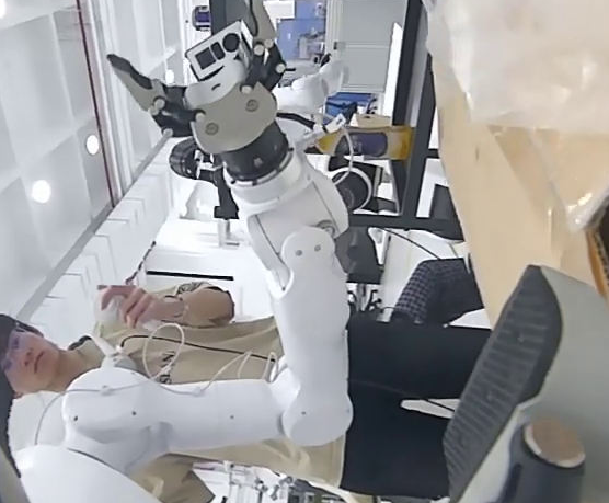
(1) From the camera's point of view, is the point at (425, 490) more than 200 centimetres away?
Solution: no
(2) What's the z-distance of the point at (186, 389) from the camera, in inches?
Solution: It's roughly 28.3 inches from the lens.
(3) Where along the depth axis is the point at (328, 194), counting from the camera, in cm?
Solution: 52.2 centimetres or so.
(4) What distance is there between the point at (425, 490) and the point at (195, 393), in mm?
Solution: About 610 millimetres.
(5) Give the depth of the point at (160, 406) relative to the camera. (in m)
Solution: Its depth is about 0.680 metres.
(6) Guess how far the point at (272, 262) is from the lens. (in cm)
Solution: Looks like 54.3 centimetres.
